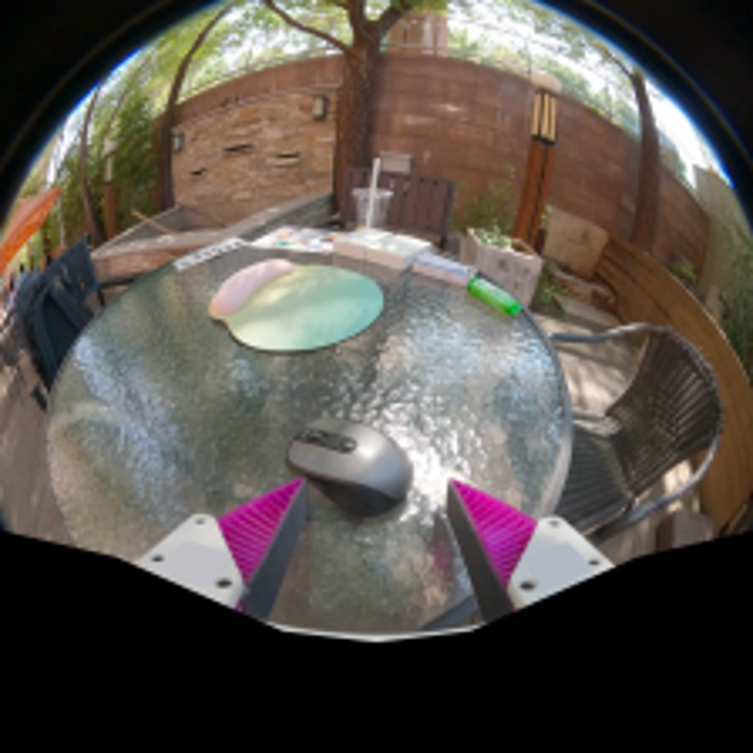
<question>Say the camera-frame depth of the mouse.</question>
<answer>192 millimeters.</answer>
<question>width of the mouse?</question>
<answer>56 millimeters.</answer>
